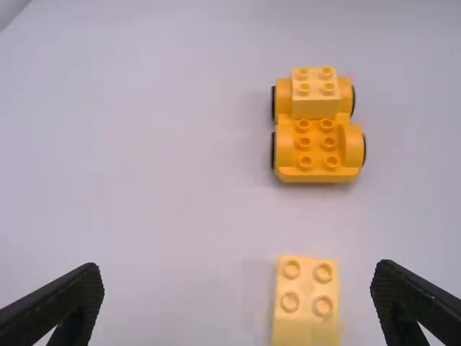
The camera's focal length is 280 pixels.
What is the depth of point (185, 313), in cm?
16.2
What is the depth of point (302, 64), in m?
0.268
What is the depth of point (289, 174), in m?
0.183
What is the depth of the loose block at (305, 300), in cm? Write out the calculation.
Real size ≈ 3.2 cm
Edge pixels: (274, 300), (339, 300)
Apparent size = 339 − 274 = 65 px
Depth = focal length × real size ÷ apparent size = 280 × 3.2 ÷ 65 = 13.8 cm
